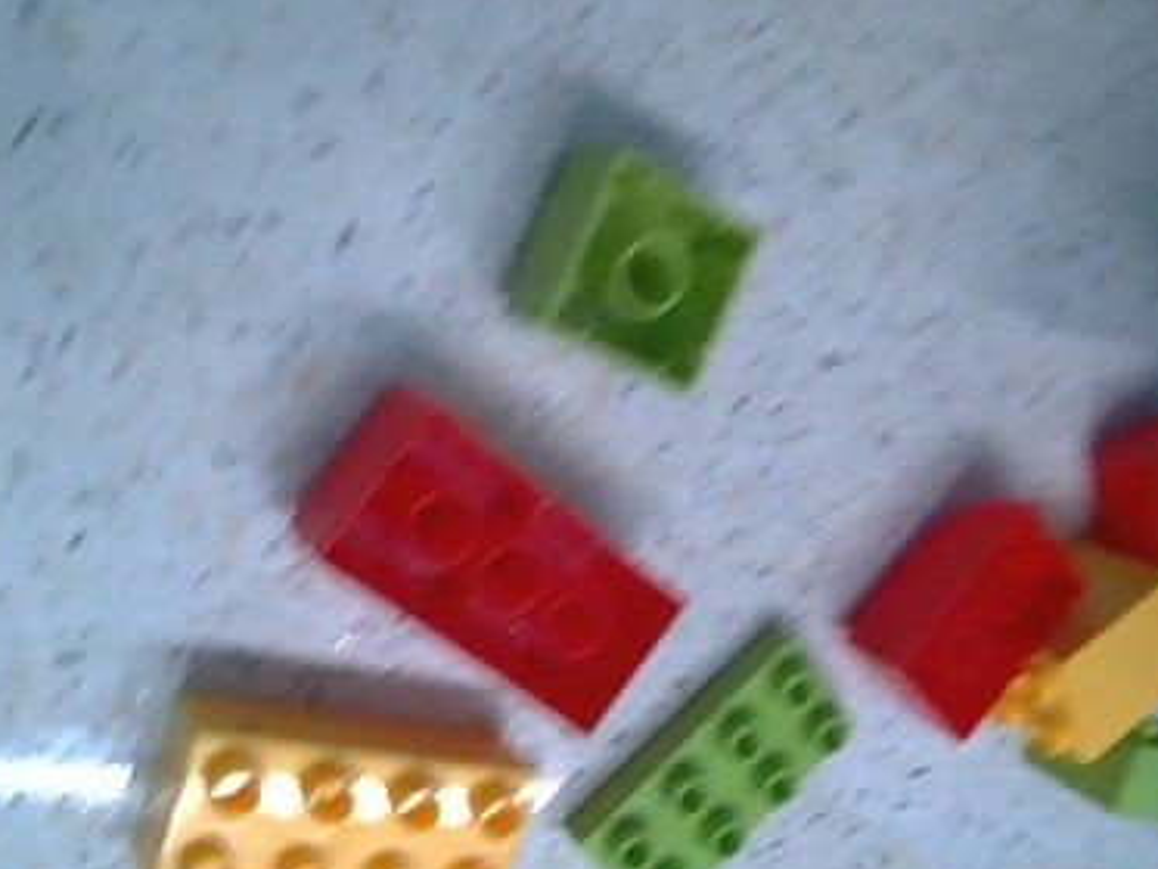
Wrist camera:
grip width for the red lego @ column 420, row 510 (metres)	0.030
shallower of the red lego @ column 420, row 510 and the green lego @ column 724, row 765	red lego
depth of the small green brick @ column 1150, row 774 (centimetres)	29.6
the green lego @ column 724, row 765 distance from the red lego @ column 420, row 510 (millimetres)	97
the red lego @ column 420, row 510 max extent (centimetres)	6.6
